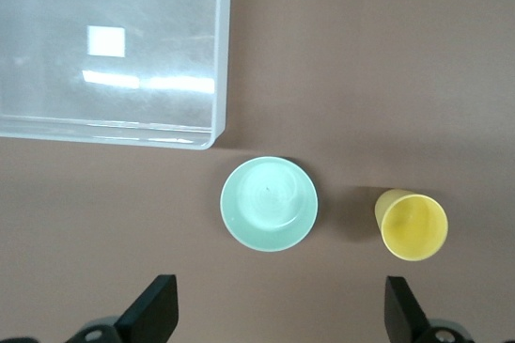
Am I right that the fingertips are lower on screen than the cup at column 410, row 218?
yes

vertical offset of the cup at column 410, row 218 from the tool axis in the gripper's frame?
4.3 cm down

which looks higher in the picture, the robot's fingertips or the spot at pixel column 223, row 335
the robot's fingertips

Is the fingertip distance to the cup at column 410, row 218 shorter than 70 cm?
yes

